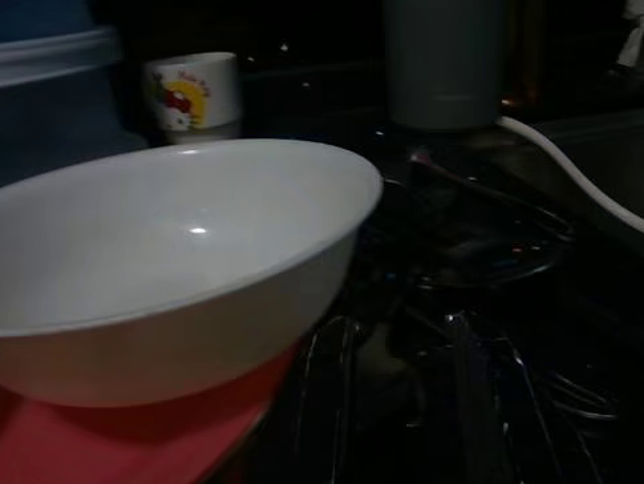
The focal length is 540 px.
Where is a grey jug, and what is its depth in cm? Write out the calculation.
Position in the image: (448, 19)
Endpoints: (384, 21), (506, 21)
Apparent size = 506 - 384 = 122 px
True size ~ 11.0 cm
Distance from the camera = focal length * true size / apparent size = 540 * 11.0 / 122 = 48.7 cm
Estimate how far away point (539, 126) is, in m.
0.560
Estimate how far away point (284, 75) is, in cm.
57.0
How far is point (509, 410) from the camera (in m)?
0.078
